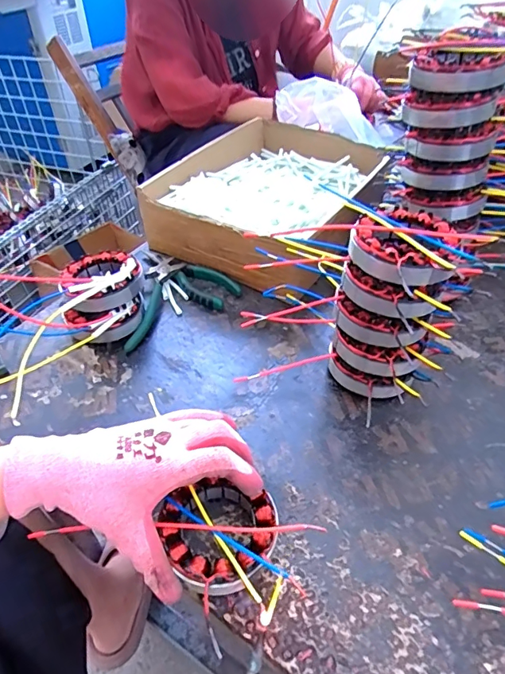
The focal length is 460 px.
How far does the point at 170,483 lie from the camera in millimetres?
313

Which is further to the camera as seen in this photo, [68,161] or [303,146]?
[68,161]

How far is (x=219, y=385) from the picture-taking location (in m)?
0.464

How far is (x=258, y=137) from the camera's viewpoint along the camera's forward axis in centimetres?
74.8

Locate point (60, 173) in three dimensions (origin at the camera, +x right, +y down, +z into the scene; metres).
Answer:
(-0.593, -0.507, 1.410)

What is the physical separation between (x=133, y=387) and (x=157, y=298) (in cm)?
13.2

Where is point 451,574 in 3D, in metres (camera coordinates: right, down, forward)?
(0.145, 0.174, 0.336)

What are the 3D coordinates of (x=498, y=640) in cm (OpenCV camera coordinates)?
(16.3, 20.2, 30.6)

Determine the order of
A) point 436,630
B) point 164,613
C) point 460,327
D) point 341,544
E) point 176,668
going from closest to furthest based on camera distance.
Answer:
point 436,630 < point 341,544 < point 460,327 < point 164,613 < point 176,668

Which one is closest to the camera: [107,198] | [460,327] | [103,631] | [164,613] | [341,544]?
[341,544]

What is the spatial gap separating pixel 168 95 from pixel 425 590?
92.0 centimetres

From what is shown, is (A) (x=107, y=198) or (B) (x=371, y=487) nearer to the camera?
(B) (x=371, y=487)

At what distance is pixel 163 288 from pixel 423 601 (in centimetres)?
40.9

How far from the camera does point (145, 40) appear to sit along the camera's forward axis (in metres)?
0.873

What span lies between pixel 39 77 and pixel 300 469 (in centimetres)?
128.5

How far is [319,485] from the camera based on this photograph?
388 millimetres

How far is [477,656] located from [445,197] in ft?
1.331

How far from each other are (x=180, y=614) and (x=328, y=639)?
0.446 meters

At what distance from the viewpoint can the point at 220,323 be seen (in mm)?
531

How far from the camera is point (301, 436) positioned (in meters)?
0.424

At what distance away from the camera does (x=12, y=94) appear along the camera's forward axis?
4.265 ft

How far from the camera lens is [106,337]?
0.490 metres
